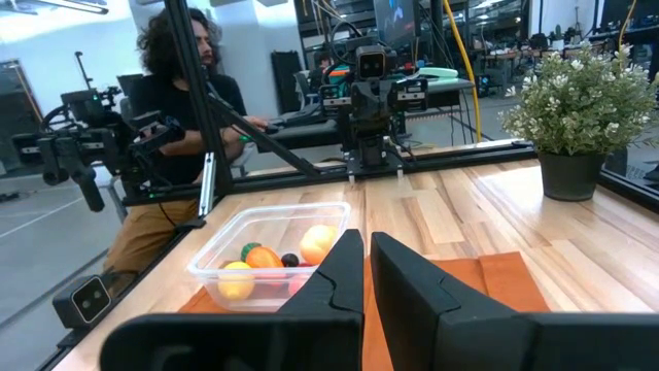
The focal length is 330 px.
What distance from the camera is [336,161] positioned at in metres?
0.927

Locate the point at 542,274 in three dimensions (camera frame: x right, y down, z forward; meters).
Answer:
(0.239, 0.096, 0.368)

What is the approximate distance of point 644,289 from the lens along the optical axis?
0.326 metres

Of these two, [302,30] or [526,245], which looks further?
[302,30]

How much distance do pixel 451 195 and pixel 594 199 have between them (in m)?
0.210

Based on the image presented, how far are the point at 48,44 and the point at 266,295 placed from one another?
5231 millimetres

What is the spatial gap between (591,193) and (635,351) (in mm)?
594

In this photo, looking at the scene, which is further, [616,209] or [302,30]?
[302,30]

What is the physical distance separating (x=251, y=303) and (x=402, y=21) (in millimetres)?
1035

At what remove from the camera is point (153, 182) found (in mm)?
891

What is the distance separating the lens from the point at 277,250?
508 mm

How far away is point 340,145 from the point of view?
3.817 feet

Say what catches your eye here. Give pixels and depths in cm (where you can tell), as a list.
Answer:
- peach-like fruit [320,242]: 43.1 cm
- person [180,114]

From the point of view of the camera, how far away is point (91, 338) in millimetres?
388

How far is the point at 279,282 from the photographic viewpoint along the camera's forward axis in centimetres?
34.2

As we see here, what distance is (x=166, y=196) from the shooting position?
2.811ft

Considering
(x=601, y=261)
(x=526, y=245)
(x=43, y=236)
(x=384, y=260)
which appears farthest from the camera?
(x=43, y=236)

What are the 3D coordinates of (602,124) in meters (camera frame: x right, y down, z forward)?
(0.352, -0.081, 0.423)
